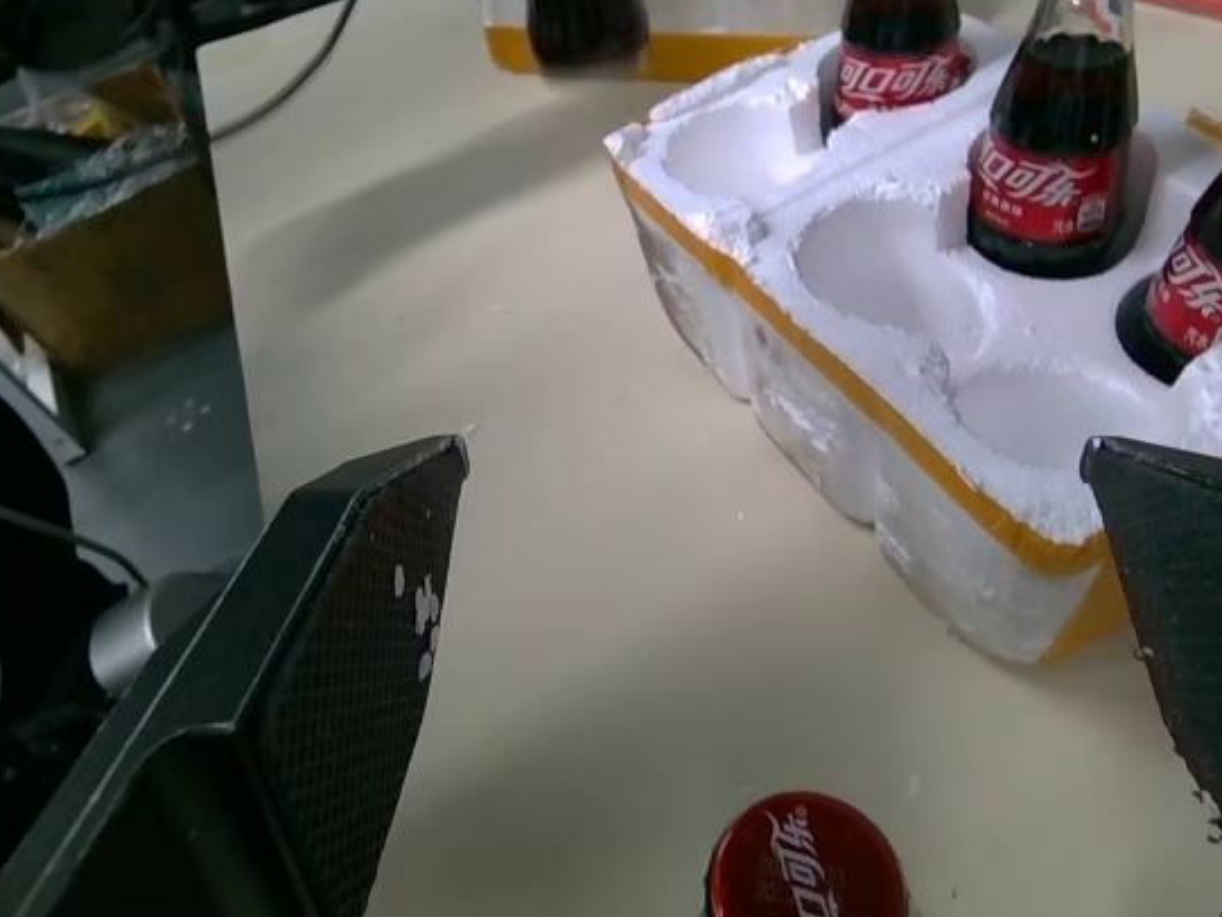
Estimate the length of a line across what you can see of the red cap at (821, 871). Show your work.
True size ≈ 2.9 cm
Edge pixels: (708, 871), (902, 871)
Apparent size = 902 - 708 = 194 px
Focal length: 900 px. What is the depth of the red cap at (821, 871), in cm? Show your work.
Distance from the camera = focal length × true size / apparent size = 900 × 2.9 / 194 = 13.5 cm
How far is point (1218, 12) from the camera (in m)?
0.523
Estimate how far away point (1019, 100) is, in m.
0.283
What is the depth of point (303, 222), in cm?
53.4
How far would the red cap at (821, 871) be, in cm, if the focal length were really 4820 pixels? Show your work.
Distance from the camera = focal length × true size / apparent size = 4820 × 2.9 / 194 = 72.1 cm
